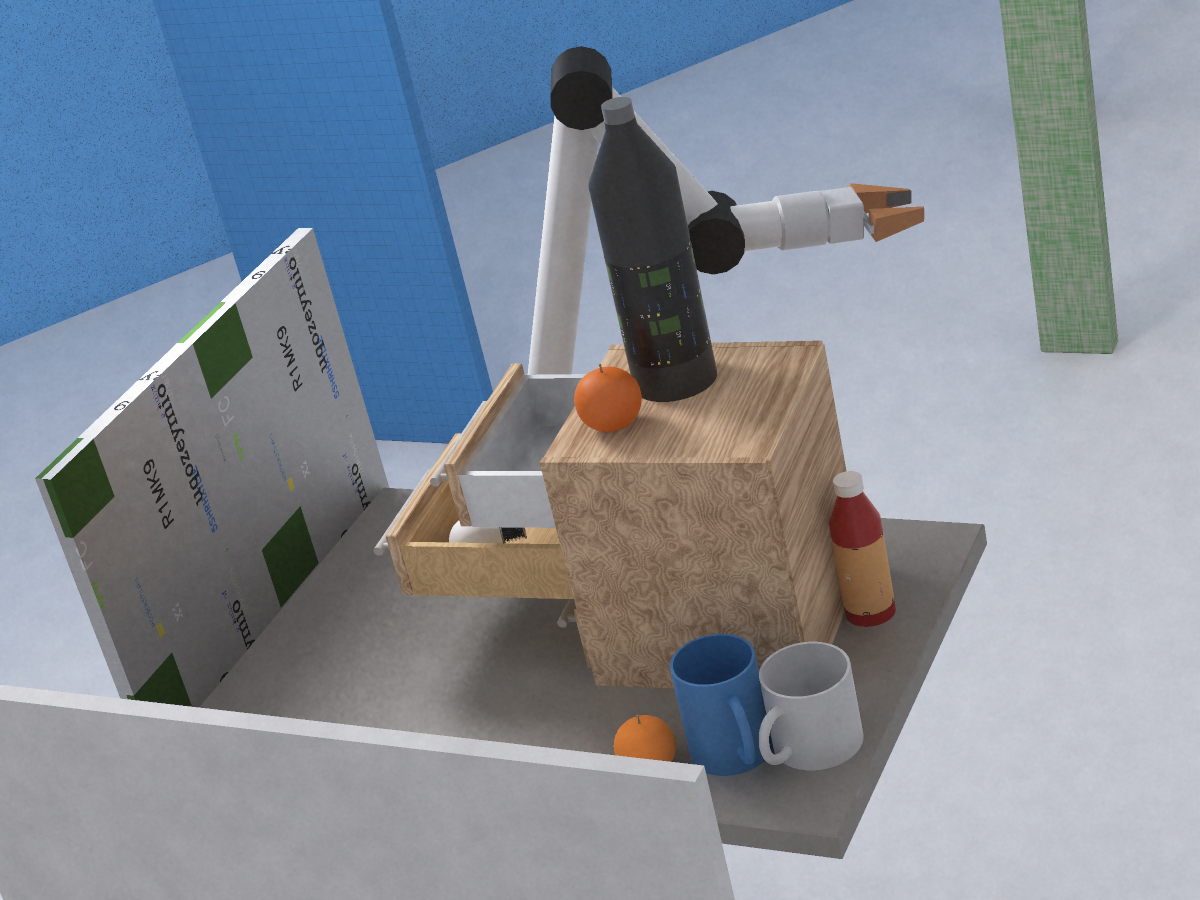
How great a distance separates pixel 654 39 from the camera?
5.70 metres

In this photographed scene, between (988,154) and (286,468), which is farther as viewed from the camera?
(988,154)

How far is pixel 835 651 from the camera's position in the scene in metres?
2.22

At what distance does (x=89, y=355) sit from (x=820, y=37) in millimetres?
2029

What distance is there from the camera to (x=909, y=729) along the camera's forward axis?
3350mm

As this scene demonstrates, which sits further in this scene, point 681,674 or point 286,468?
point 286,468

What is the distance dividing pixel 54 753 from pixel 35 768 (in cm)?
3.8

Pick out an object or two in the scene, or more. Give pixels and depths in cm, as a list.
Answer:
- mug [809, 707]: 216.4 cm

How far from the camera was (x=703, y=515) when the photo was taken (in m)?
2.23

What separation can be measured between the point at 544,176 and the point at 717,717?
331.8 centimetres

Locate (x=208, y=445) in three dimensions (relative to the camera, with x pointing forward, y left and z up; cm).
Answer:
(250.2, 43.2, 0.5)

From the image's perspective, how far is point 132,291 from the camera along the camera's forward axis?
5276 millimetres

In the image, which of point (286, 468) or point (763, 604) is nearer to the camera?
point (763, 604)

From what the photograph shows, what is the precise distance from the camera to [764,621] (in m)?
2.27

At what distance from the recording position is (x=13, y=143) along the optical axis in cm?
501.3

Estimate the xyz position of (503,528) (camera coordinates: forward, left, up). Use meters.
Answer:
(2.440, 0.104, -0.084)

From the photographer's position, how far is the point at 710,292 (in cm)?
468.4

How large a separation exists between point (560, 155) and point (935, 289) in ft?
7.27
